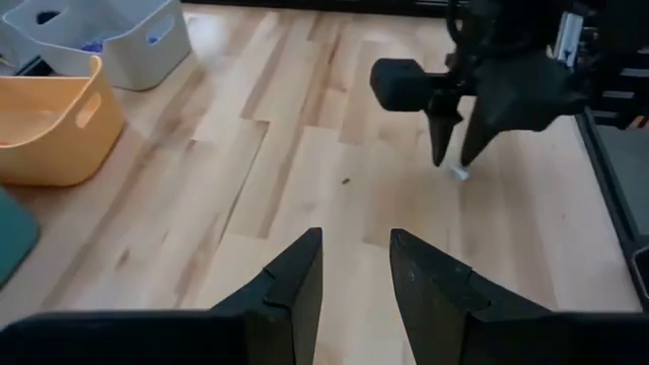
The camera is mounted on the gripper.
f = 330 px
Relative to the jaws, the side-to-side position of the teal bin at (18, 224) is 29 cm to the left.
From the look of it, the teal bin is 29 cm from the camera.
